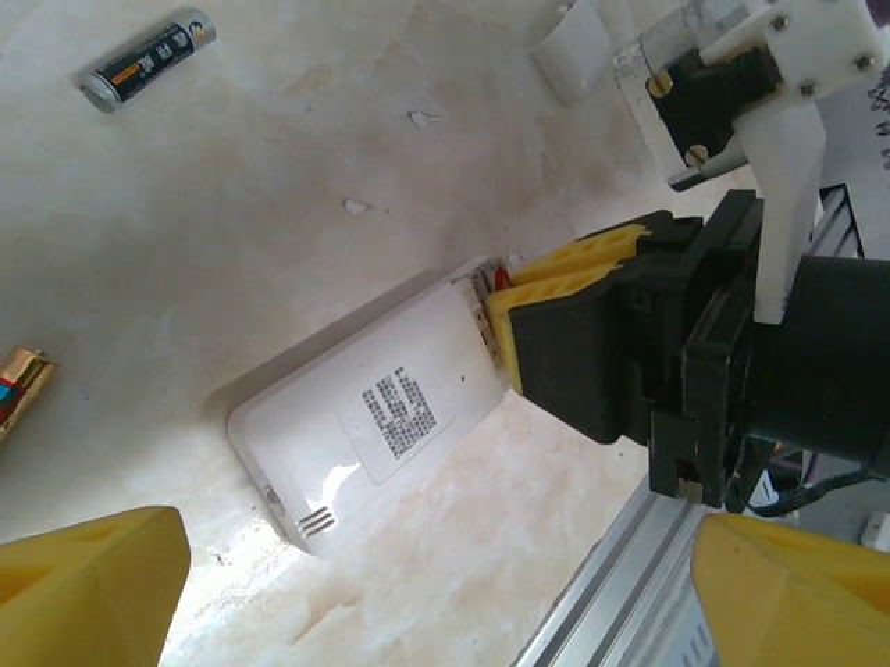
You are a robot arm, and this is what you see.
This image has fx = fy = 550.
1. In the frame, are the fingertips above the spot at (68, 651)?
yes
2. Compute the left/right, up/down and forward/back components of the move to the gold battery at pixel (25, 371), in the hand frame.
9.9 centimetres to the left, 0.8 centimetres up, 4.2 centimetres forward
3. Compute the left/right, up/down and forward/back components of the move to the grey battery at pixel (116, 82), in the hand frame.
8.7 centimetres to the left, 7.0 centimetres up, 9.1 centimetres forward
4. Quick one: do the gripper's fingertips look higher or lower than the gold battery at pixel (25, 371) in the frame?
lower
